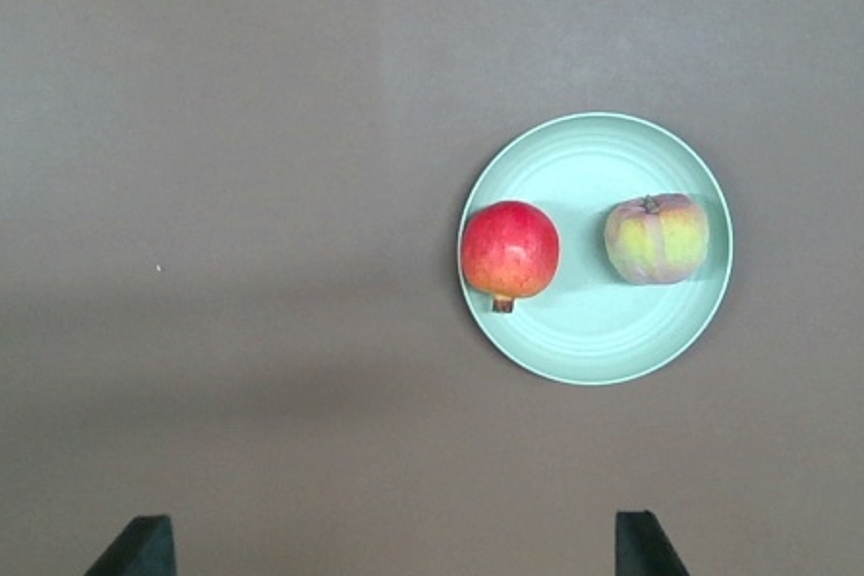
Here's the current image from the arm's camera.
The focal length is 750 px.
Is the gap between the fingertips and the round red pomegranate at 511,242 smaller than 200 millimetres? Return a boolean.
false

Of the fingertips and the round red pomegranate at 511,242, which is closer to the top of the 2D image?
the round red pomegranate at 511,242

